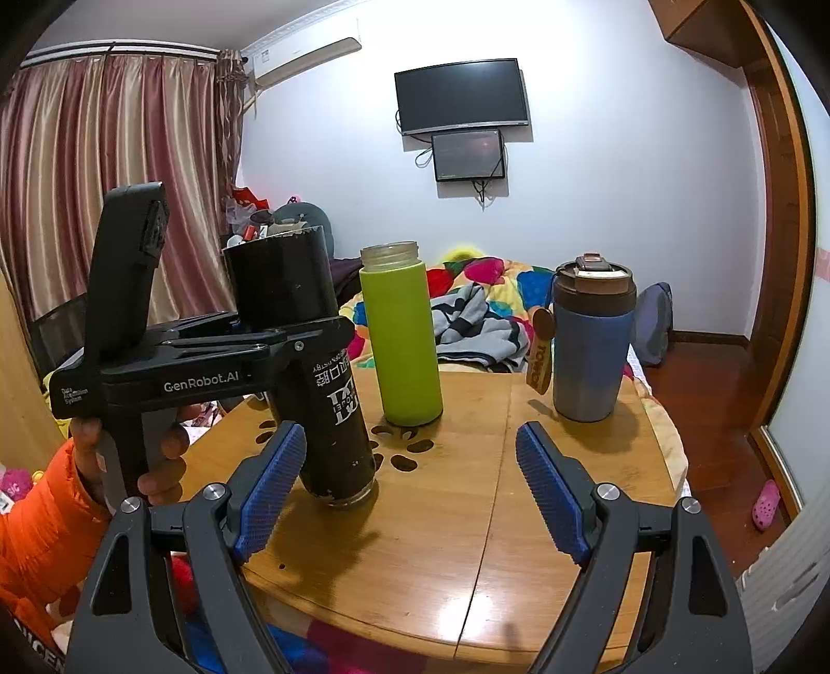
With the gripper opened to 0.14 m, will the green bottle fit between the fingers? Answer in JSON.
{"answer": true}
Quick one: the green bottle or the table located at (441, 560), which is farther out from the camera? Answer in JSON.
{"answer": "green bottle"}
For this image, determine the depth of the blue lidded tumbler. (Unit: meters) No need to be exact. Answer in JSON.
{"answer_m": 0.24}
